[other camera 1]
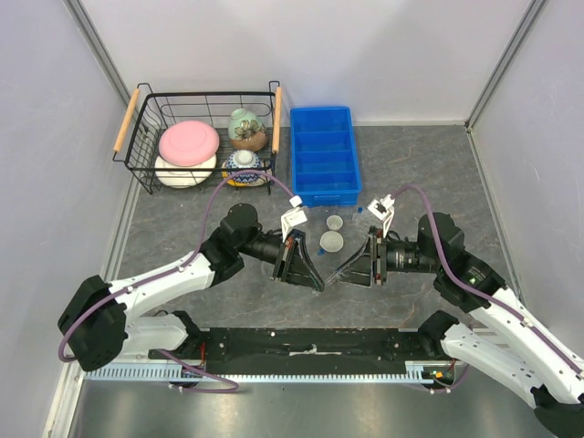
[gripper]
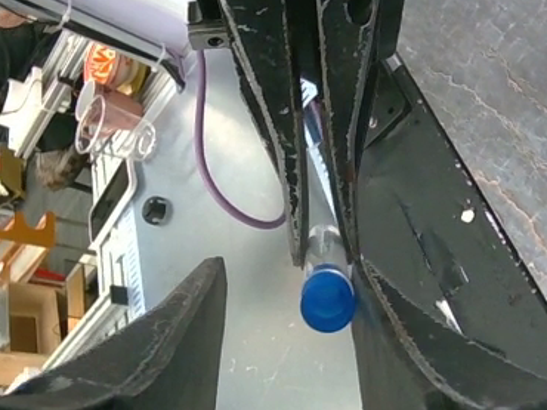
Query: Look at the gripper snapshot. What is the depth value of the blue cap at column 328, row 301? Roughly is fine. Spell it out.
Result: fourteen centimetres
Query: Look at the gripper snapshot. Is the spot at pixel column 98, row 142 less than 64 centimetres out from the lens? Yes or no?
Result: no
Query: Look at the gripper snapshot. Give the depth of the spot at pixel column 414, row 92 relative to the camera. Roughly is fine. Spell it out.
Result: forty-nine centimetres
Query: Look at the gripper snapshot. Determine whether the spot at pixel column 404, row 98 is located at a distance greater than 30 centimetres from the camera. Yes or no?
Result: yes
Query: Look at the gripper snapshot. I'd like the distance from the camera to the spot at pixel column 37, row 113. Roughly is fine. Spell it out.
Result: one hundred thirty-five centimetres
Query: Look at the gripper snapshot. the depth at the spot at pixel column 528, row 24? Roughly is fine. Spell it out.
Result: forty-two centimetres
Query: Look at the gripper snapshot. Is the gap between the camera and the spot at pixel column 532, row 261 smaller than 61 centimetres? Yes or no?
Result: yes
